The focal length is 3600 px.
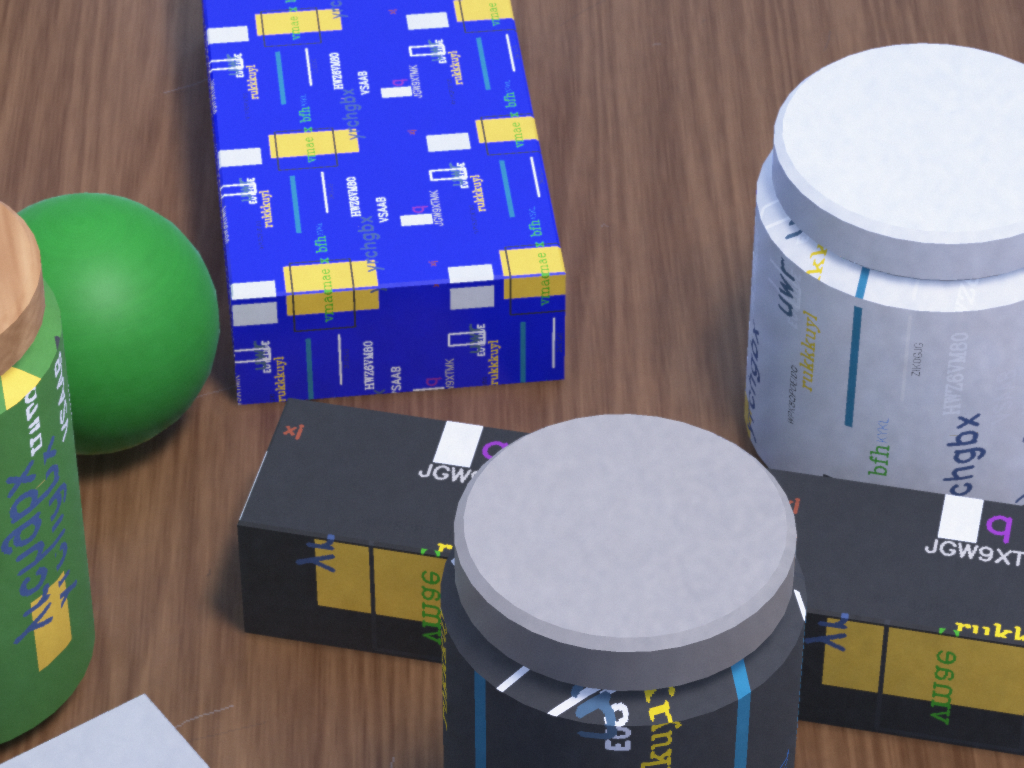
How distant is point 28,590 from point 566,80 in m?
0.294

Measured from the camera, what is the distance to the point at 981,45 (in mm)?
1063

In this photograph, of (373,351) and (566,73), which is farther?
(566,73)

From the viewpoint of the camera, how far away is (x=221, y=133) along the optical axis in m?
0.969

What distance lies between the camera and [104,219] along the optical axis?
2.941 feet

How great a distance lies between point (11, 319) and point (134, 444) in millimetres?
136

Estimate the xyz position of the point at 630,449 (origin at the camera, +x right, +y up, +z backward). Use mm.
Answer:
(25, -14, -747)

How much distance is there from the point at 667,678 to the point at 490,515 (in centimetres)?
5.1

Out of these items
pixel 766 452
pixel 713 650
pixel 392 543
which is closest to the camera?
pixel 713 650

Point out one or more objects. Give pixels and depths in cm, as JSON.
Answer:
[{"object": "box", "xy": [381, 198], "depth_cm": 94.8}, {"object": "jar", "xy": [622, 604], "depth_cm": 71.3}]

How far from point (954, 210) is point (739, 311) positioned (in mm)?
132

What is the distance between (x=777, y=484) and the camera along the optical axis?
0.741 meters

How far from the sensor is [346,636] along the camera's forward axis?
0.873m

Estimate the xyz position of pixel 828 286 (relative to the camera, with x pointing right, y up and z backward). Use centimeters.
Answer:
(7.6, 2.3, -86.0)

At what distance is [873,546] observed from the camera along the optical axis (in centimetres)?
84.9

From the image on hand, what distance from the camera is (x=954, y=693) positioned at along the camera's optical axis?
84.0 cm

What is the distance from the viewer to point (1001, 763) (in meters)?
0.848

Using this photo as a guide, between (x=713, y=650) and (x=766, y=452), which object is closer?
(x=713, y=650)
